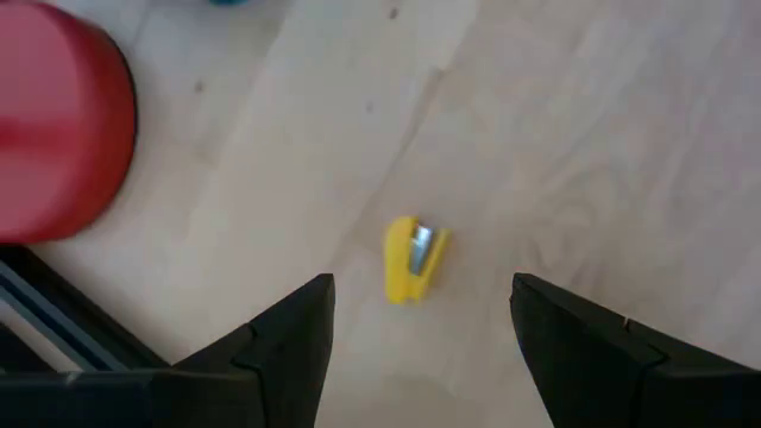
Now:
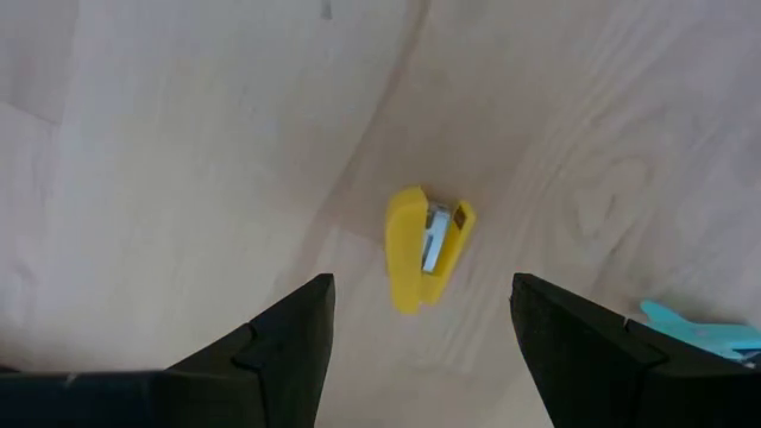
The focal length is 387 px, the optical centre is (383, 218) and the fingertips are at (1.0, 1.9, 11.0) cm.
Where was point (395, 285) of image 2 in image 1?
[388, 284]
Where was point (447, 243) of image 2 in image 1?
[429, 250]
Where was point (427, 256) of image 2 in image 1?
[413, 260]
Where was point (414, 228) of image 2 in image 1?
[402, 236]
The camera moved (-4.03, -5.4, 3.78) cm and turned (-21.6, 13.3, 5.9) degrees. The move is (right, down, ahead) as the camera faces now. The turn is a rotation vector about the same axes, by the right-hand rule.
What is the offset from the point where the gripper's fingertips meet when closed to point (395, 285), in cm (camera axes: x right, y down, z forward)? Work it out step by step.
Same point in image 1: (388, 284)
Lens distortion: small
Without the rotation = (388, 284) rotated by (21.6, -13.3, -5.9) degrees = (295, 140)
Disparity in y = 140 − 285 = -145 px
Pixels from centre = 140 − 218 = -78 px
Depth = (focal length × move down − pixels from centre × move ahead) / disparity = (387 × (-5.4) − (-78) × 3.78) / (-145) = (-2089.8 − (-294.84)) / (-145) = -1794.96 / (-145) = 12.4 cm
Right of the camera = (x − centre x) × depth / focal length = (395 − 383) × 12.4 / 387 = 0.4 cm
Down from the camera = (y − centre y) × depth / focal length = (285 − 218) × 12.4 / 387 = 2.1 cm
Offset = (right, down, depth) − fingertips = (0.4, 2.1, 12.4) − (1.0, 1.9, 11.0) = (-0.6, 0.2, 1.4) cm
Between the fingers? maybe
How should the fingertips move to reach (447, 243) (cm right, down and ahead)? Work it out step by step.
Same point in image 1: (429, 250)
Lens distortion: small
Without the rotation = (429, 250) rotated by (21.6, -13.3, -5.9) degrees = (333, 100)
Disparity in y = 100 − 243 = -143 px
Pixels from centre = 100 − 218 = -118 px
Depth = (focal length × move down − pixels from centre × move ahead) / disparity = (387 × (-5.4) − (-118) × 3.78) / (-143) = (-2089.8 − (-446.04)) / (-143) = -1643.76 / (-143) = 11.5 cm
Right of the camera = (x − centre x) × depth / focal length = (447 − 383) × 11.5 / 387 = 1.9 cm
Down from the camera = (y − centre y) × depth / focal length = (243 − 218) × 11.5 / 387 = 0.7 cm
Offset = (right, down, depth) − fingertips = (1.9, 0.7, 11.5) − (1.0, 1.9, 11.0) = (0.9, -1.2, 0.5) cm
Between the fingers? maybe
